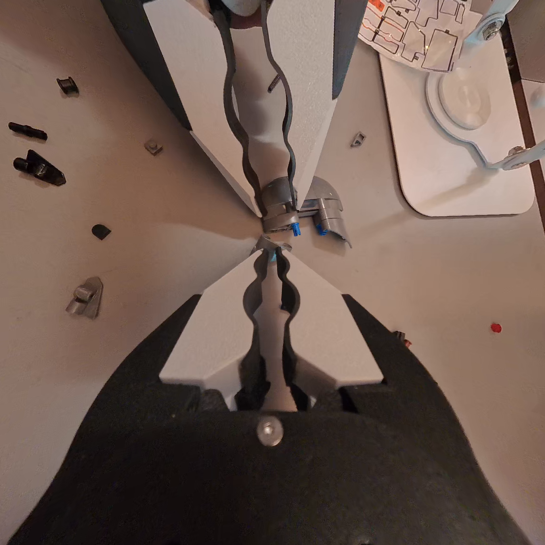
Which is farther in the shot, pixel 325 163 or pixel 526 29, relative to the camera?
pixel 526 29

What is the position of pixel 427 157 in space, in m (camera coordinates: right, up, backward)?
(0.143, 0.107, -0.211)

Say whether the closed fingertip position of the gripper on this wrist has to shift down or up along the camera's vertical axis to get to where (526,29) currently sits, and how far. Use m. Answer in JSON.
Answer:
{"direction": "up", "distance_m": 0.279}

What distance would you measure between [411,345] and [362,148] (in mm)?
171

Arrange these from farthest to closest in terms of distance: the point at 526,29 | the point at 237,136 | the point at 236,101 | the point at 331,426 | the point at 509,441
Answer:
the point at 526,29, the point at 509,441, the point at 236,101, the point at 237,136, the point at 331,426

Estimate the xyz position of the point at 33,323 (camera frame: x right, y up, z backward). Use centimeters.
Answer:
(-13.4, -2.8, -12.8)

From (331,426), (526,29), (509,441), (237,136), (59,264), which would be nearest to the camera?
(331,426)

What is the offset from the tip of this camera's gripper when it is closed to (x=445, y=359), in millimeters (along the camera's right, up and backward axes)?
(146, -89, -41)

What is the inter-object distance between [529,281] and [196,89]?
33.1 centimetres

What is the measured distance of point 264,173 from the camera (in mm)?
174

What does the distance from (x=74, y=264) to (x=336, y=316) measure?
0.500ft

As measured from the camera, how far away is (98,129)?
0.148 metres

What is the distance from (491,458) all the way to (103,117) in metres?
0.395

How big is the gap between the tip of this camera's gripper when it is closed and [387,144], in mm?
154

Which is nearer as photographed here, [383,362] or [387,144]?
[383,362]

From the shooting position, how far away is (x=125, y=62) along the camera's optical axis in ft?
0.515

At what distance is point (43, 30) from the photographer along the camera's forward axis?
0.146 m

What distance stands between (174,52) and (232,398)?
7.00 inches

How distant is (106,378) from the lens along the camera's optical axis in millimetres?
133

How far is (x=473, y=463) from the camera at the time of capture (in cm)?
4.8

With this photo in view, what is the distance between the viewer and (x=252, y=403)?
0.152 meters

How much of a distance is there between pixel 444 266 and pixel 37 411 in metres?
0.304

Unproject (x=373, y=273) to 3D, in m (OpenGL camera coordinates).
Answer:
(0.082, -0.001, -0.187)

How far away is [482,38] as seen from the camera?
229mm

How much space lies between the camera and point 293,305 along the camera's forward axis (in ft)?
0.334

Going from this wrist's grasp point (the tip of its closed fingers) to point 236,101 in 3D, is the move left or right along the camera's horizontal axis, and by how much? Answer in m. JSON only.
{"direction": "left", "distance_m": 0.028}
